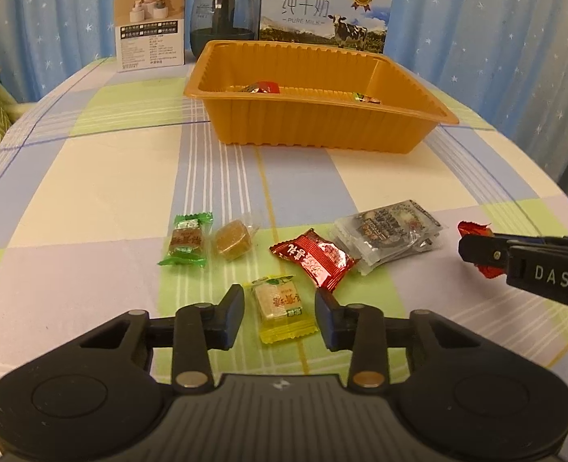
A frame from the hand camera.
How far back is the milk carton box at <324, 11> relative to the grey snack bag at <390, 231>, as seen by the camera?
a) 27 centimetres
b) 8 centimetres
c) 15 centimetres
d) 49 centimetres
a
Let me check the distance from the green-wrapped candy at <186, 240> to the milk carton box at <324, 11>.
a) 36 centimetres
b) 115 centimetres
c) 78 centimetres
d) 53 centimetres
d
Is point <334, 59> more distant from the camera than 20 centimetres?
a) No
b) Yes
b
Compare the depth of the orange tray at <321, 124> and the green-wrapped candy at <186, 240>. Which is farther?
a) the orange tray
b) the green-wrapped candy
a
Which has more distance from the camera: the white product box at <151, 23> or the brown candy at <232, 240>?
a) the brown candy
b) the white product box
b
